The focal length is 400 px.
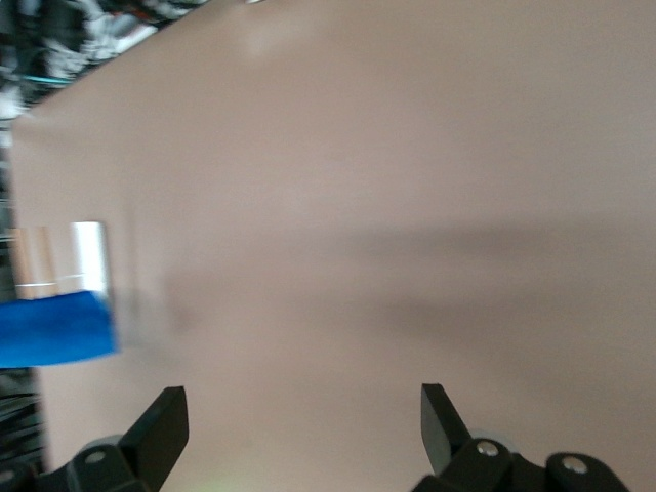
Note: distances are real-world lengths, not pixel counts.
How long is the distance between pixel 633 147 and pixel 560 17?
122mm

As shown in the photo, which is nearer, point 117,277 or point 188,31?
point 188,31

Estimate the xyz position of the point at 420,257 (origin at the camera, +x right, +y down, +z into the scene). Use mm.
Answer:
(95, 11, 419)

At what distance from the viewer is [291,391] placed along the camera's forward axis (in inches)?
21.90

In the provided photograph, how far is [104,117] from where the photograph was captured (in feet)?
2.680

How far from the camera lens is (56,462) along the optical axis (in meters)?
1.240

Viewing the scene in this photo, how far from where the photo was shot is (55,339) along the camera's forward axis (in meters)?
0.647

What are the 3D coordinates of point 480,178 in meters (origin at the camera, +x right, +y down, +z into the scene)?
(0.141, -0.065, 0.374)

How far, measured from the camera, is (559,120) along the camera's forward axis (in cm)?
33.0

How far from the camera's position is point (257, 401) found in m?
0.604

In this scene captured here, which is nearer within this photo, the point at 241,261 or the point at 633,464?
the point at 633,464

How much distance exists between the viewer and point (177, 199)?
68.1 cm

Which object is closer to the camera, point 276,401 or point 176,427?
point 176,427

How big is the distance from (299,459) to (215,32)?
2.073 feet

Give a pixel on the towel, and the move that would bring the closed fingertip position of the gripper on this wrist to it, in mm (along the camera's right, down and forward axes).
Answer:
[51,328], offset (-448, 73, 482)

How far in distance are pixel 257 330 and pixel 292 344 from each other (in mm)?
71

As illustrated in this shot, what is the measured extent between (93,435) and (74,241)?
509mm

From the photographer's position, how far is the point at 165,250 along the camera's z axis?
0.720 metres
